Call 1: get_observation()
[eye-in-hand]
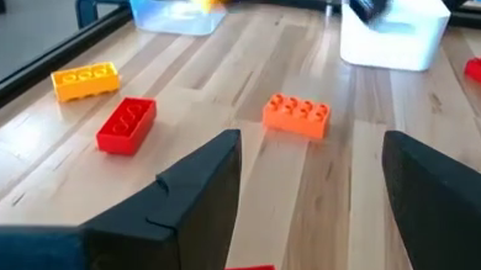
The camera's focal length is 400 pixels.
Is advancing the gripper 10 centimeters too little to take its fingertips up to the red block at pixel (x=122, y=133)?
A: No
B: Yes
B

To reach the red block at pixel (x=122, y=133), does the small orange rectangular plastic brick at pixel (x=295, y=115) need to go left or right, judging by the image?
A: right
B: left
B

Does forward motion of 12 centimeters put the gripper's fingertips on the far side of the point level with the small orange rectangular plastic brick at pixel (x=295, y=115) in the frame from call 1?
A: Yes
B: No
B

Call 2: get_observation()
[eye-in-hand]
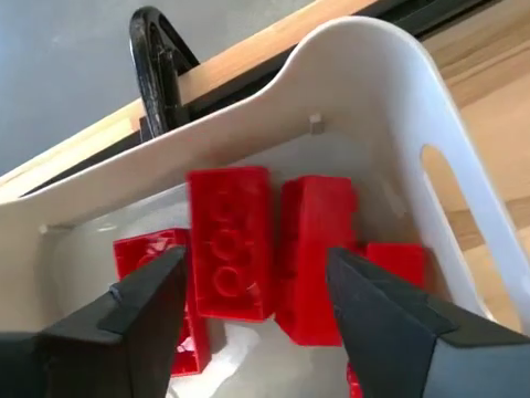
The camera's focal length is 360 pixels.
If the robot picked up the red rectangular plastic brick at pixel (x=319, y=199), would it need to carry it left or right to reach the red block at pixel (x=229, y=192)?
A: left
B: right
A

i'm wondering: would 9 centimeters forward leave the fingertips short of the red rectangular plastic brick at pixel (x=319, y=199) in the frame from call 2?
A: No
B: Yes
A

